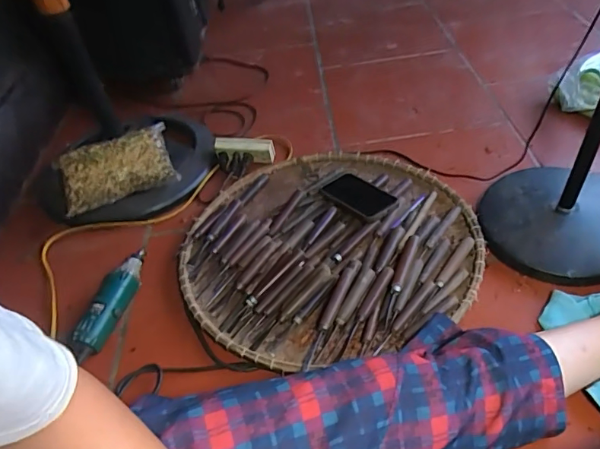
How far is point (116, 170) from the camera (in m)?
0.904
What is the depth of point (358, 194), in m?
0.889
